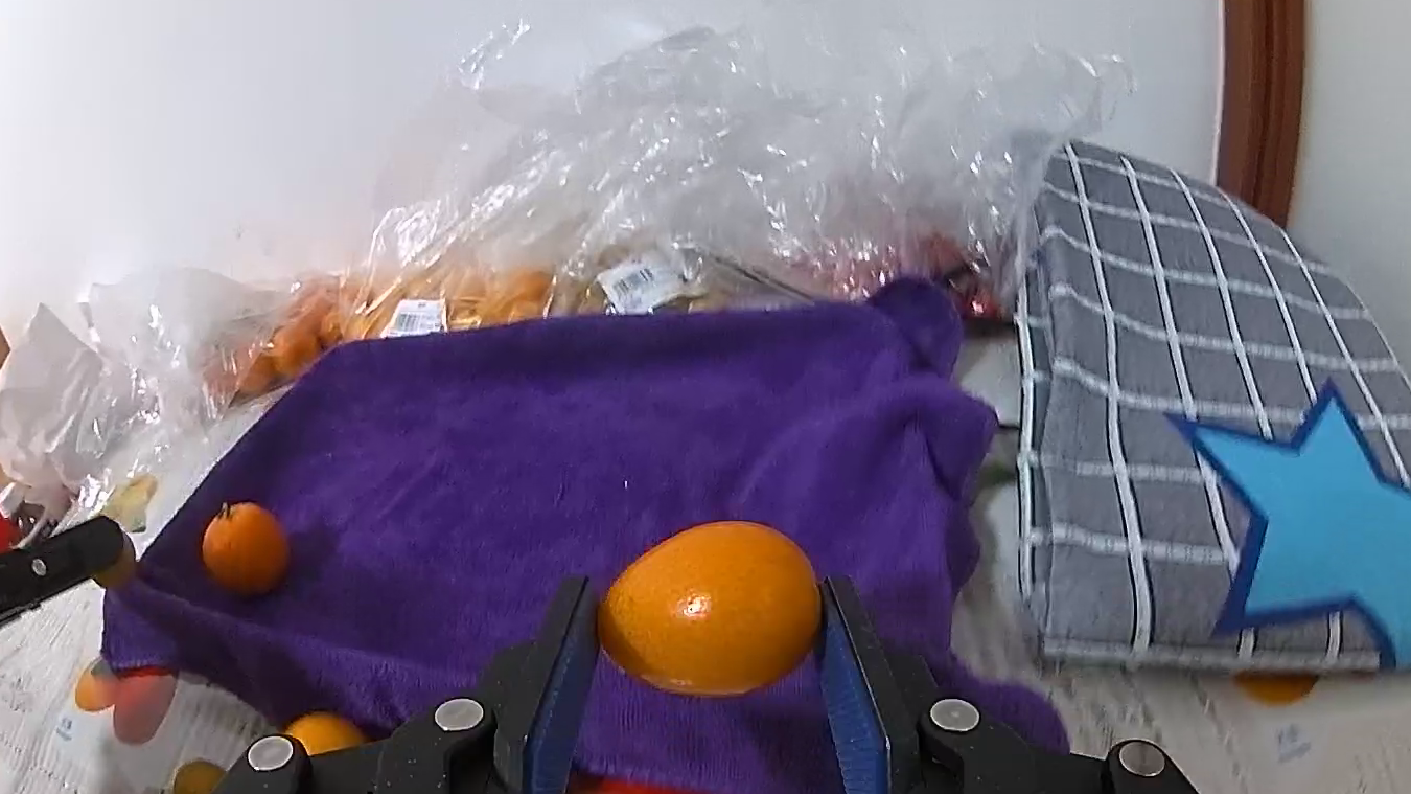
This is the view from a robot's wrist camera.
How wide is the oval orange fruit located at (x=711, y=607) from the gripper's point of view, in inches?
1.5

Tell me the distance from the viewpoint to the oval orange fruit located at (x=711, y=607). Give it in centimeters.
10.2

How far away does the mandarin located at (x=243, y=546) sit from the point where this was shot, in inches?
8.7

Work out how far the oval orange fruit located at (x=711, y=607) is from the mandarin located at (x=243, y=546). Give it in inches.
9.1

